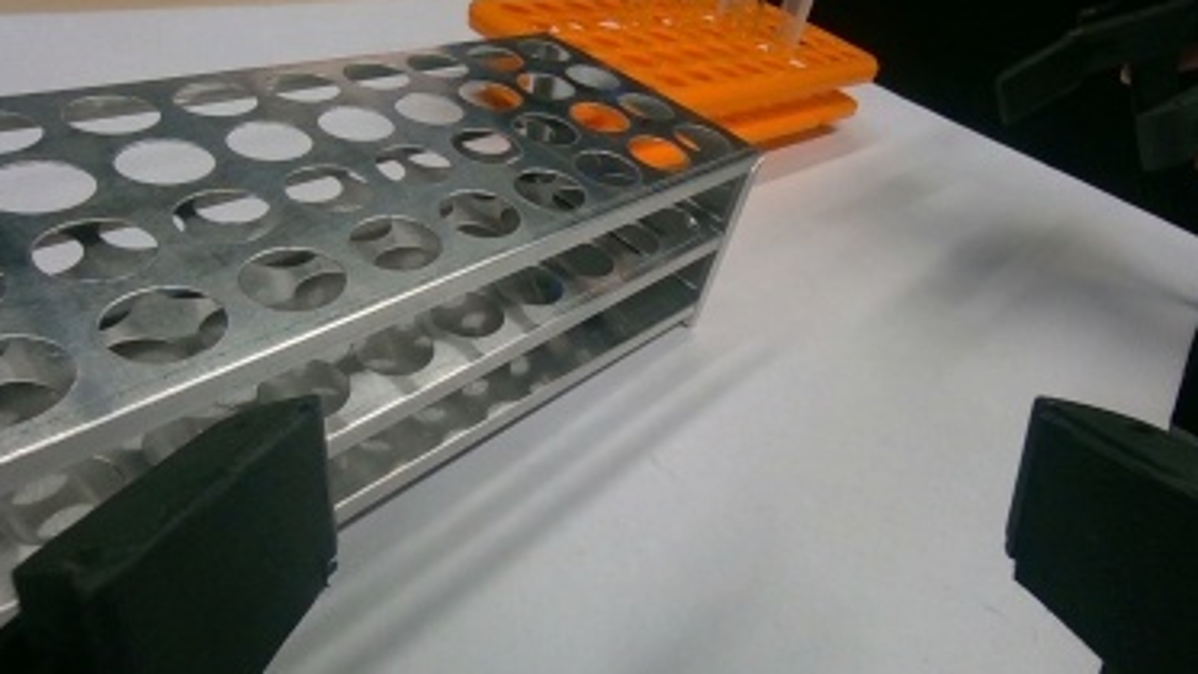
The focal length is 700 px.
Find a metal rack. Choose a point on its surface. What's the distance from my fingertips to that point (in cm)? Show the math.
Where the fingertips would meet: pixel (666, 418), depth ≈ 11.4 cm
Metal rack: pixel (325, 242), depth ≈ 14.0 cm
Ahead = object depth - fingertip depth = 14.0 - 11.4 = 2.6 cm
Right of the fingertips ≈ -6.6 cm
Down from the fingertips ≈ -3.4 cm
Distance = √(ahead² + right² + down²) = √(2.6² + (-6.6)² + (-3.4)²) = 7.9 cm
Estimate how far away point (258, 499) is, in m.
0.070
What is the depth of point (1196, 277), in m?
0.428
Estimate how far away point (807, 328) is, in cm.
29.2
